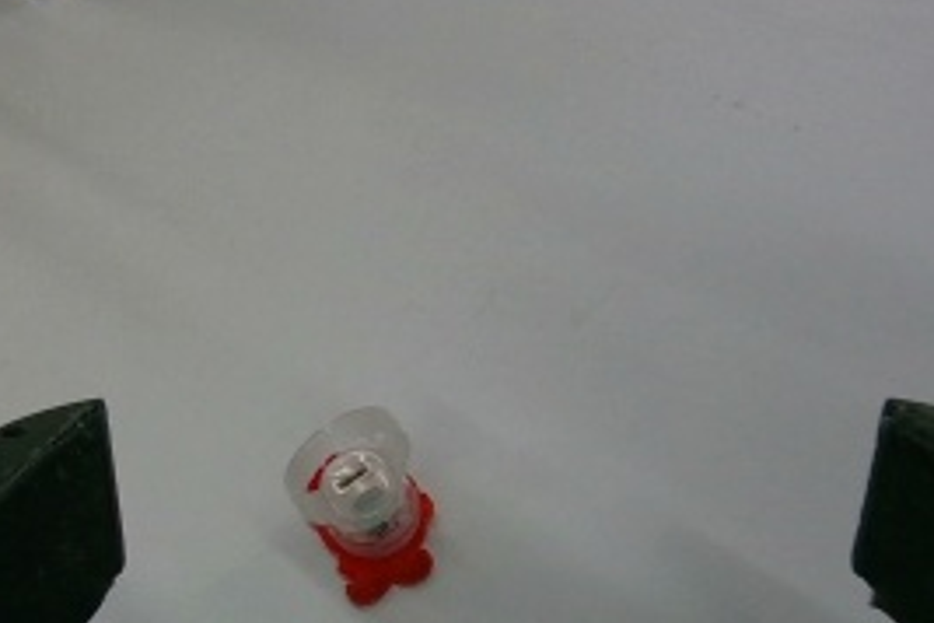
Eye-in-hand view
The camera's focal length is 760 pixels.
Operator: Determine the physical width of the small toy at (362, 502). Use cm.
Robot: around 1.8 centimeters
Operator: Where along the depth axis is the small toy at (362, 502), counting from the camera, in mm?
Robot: around 122 millimeters
